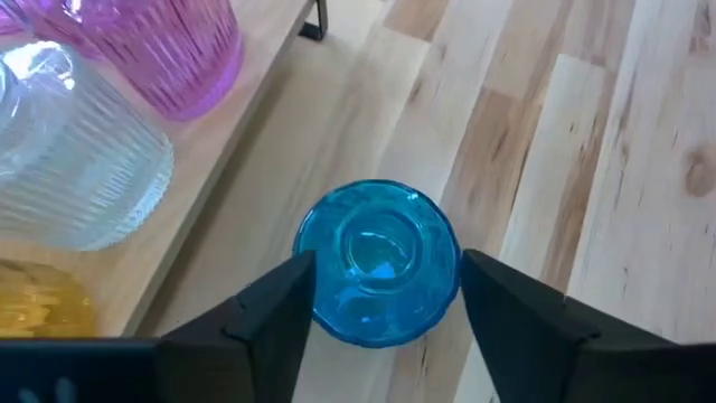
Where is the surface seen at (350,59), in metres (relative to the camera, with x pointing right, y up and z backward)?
(-0.007, 0.102, -0.256)

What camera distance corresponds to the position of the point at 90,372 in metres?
0.03

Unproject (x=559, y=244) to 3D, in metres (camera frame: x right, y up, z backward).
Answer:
(0.123, -0.025, -0.222)

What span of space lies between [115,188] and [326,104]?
136mm

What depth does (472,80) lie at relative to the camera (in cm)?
25.3

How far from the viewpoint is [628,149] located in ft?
0.79

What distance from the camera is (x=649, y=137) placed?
0.24 metres

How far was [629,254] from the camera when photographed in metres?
0.22

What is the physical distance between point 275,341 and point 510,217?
0.19 meters

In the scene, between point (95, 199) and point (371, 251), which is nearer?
point (371, 251)

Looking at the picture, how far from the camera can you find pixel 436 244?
0.12 m

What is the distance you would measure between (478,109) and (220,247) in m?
0.19

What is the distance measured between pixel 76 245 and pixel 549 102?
286mm

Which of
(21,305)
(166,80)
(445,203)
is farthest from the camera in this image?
(445,203)

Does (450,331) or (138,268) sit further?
(450,331)

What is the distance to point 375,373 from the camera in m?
0.20

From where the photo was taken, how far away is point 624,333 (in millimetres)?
60
